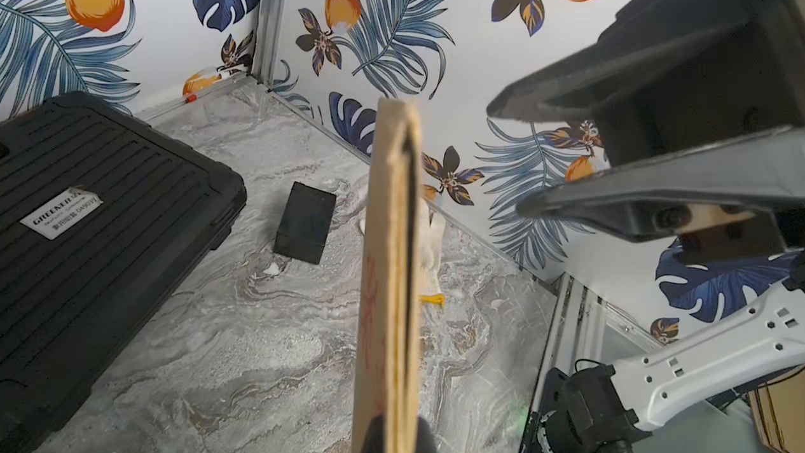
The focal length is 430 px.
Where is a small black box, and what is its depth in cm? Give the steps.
Position in the image: (304, 228)
Opposite edges: (295, 258), (315, 188)
Apparent size = √((315 - 295)² + (258 - 188)²) = 73 px
True size ≈ 10.8 cm
Distance = focal length · true size / apparent size = 430 · 10.8 / 73 = 63.6 cm
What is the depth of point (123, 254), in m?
0.457
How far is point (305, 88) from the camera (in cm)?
91.7
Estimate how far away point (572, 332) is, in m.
0.719
